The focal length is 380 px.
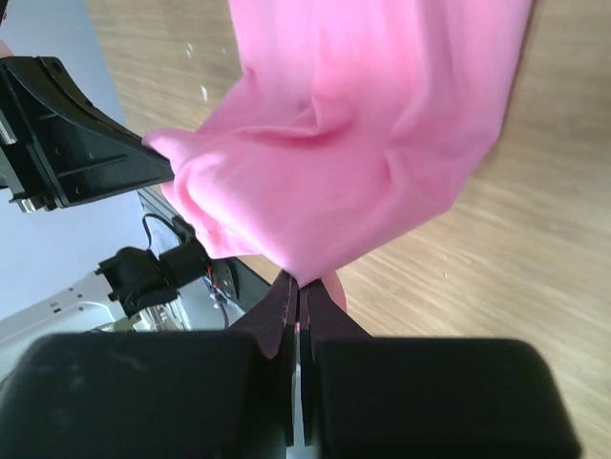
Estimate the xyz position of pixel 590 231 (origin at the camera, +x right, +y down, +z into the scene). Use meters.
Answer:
(0.126, 0.001, 0.164)

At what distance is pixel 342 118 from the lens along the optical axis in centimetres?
22.2

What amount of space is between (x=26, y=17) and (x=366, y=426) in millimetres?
800

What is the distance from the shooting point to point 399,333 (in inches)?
11.98

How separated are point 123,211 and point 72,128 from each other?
0.603 m

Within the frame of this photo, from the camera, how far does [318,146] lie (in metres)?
0.214

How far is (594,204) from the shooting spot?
6.23 inches

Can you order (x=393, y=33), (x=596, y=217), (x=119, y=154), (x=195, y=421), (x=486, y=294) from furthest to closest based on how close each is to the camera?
(x=119, y=154) → (x=486, y=294) → (x=393, y=33) → (x=596, y=217) → (x=195, y=421)

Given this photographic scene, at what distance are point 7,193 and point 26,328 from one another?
34.7cm

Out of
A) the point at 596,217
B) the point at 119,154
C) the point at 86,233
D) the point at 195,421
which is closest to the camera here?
the point at 195,421

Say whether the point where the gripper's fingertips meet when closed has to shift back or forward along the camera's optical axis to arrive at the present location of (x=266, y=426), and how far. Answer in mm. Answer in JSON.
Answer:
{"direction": "back", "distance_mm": 95}

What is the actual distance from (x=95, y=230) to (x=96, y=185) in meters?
0.590

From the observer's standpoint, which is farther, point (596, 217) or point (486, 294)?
point (486, 294)

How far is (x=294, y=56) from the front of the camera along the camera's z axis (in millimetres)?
251

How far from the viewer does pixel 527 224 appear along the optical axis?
0.184 m

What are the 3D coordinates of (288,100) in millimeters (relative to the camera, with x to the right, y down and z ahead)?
(-13, -92, 268)

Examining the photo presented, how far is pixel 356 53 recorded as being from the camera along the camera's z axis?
209 millimetres

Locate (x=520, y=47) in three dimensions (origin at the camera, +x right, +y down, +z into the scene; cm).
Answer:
(8.9, -7.6, 15.5)

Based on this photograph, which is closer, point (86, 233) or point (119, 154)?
point (119, 154)

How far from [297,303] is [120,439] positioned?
7.5 centimetres

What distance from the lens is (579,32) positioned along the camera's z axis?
139mm

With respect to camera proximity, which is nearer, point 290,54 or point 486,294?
point 486,294

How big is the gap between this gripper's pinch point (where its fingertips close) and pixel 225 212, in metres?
0.055

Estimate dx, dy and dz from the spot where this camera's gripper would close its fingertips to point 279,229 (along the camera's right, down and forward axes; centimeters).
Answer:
(-0.9, -1.8, 0.9)

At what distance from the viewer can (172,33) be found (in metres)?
0.389

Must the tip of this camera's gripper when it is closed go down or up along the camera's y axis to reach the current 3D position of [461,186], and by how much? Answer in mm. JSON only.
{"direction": "up", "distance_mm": 39}

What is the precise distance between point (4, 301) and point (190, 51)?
26.29 inches
